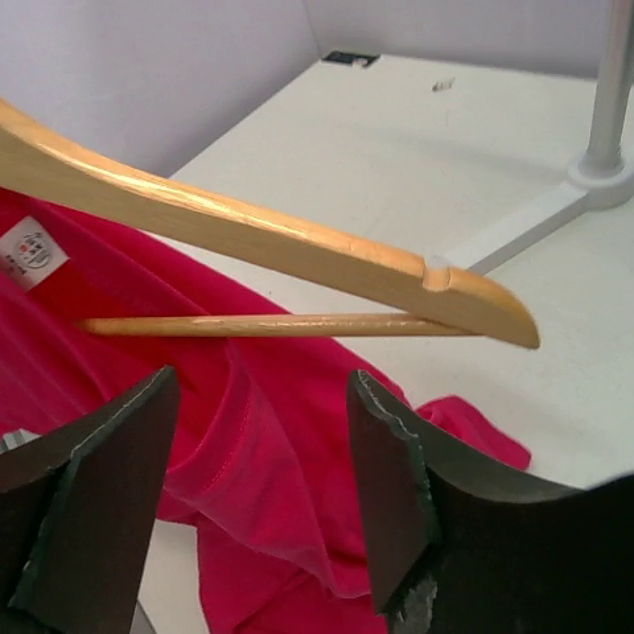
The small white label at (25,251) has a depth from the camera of 22 centimetres.
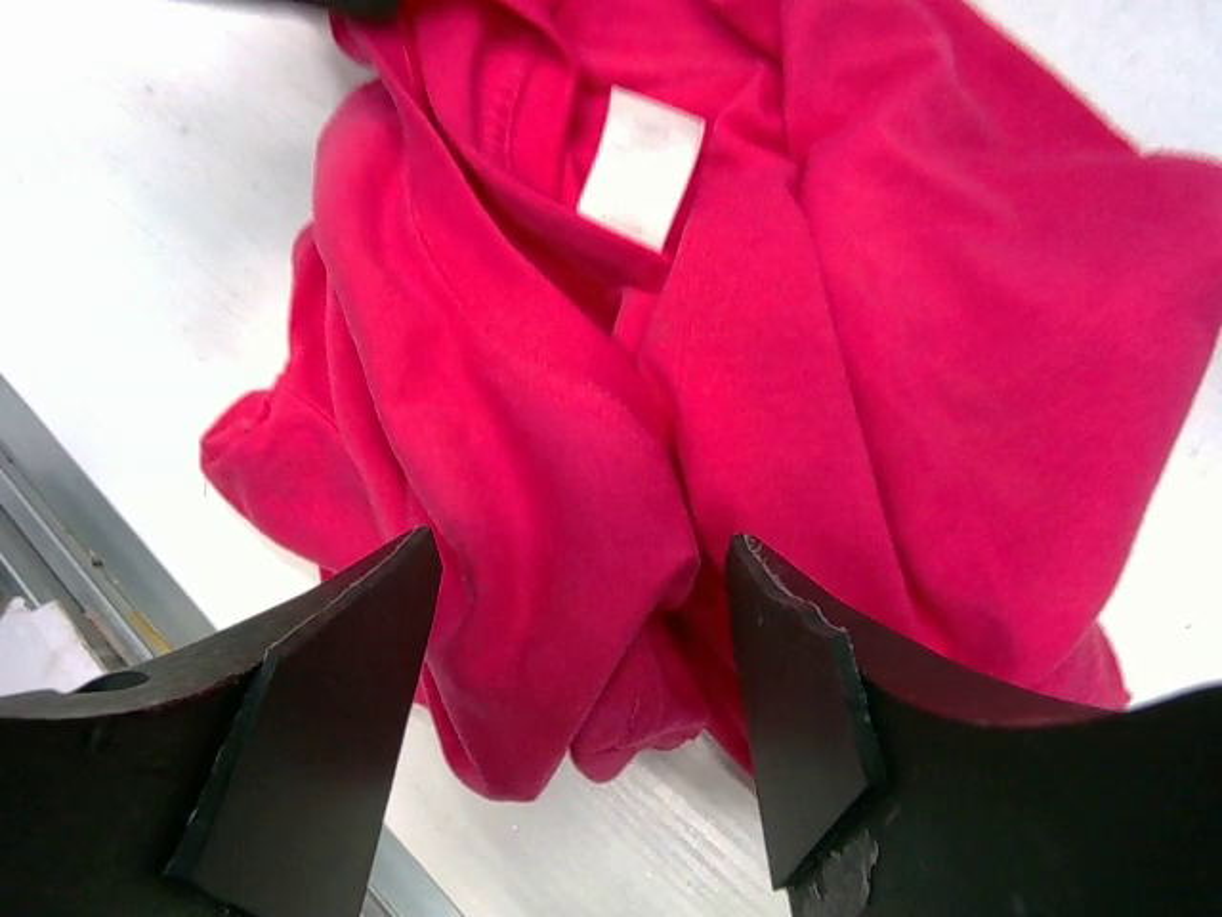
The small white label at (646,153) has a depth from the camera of 19 centimetres.
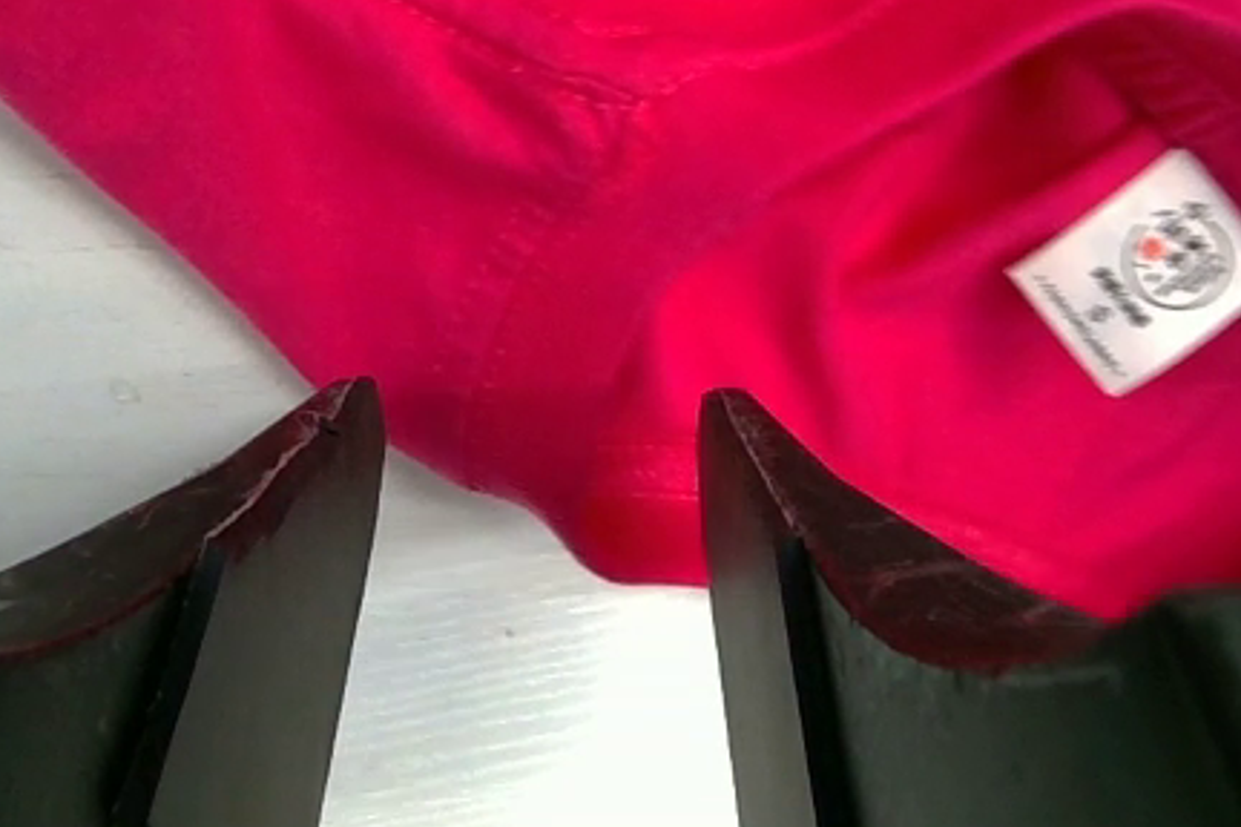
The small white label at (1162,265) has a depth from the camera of 17 centimetres.
